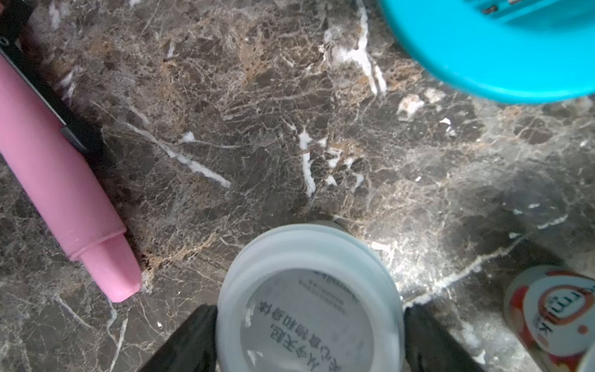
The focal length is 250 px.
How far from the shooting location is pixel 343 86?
0.15 m

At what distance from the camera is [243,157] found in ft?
0.56

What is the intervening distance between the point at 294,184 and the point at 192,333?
0.10 meters

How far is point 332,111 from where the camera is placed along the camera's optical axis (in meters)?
0.16

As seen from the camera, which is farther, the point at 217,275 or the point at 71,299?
the point at 71,299

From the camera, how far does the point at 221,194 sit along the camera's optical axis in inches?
6.87

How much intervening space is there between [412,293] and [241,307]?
11.6 centimetres

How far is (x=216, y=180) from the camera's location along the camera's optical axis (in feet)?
0.57

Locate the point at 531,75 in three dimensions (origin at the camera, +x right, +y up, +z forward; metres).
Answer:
(0.046, 0.020, 0.047)

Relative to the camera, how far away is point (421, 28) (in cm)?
4.9

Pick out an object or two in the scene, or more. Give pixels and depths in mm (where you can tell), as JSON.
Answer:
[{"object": "counter", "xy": [231, 108], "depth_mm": 167}, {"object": "upright cup", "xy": [309, 345]}]

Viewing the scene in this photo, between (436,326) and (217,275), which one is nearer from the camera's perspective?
(436,326)

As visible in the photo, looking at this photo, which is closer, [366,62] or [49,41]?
[366,62]

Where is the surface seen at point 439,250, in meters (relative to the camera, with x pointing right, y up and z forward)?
(0.087, -0.037, 0.153)

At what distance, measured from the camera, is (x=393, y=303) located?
87mm

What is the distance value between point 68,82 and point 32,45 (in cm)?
3.8

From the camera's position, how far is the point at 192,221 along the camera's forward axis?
0.18 m

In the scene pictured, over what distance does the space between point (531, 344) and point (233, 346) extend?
0.14 m
